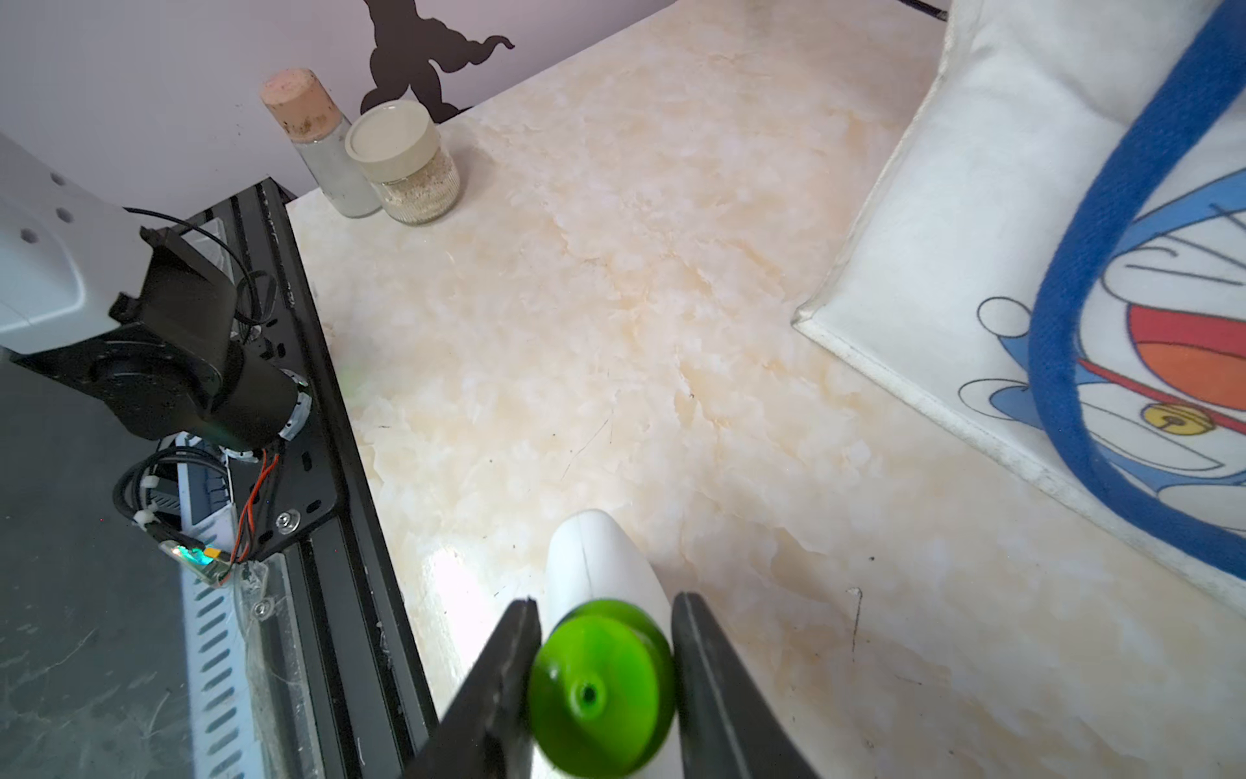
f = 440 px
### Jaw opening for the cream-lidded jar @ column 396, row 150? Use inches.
It's about 2.8 inches across.

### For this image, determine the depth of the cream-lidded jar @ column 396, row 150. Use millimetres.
The depth is 376 millimetres.

